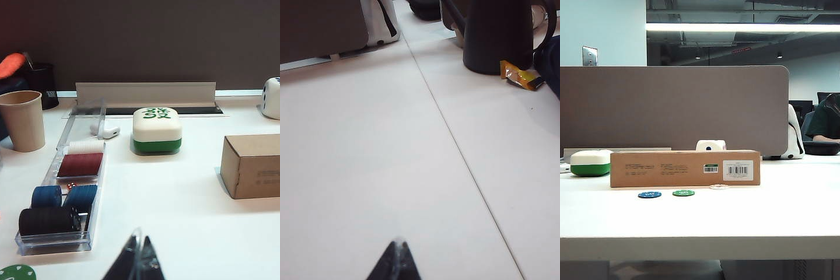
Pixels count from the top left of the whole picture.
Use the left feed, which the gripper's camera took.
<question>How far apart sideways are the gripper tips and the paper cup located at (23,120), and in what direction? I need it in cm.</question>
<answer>22.9 centimeters left</answer>
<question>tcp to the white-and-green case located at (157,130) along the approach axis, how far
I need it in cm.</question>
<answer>about 33.3 centimeters</answer>
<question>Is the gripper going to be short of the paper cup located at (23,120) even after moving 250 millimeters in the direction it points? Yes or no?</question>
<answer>yes</answer>
